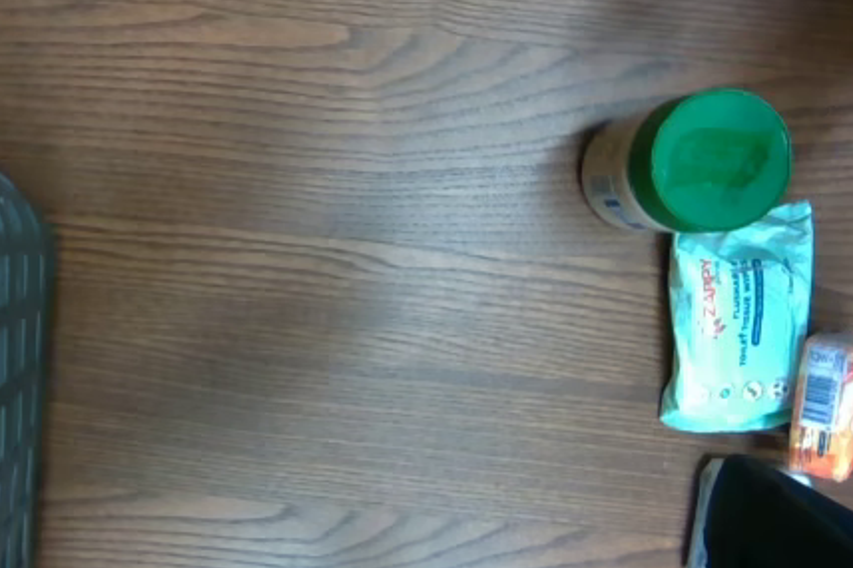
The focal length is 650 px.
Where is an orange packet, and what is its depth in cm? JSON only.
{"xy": [840, 353], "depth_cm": 34.6}
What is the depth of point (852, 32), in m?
0.372
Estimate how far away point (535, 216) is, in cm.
37.9
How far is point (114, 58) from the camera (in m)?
0.373
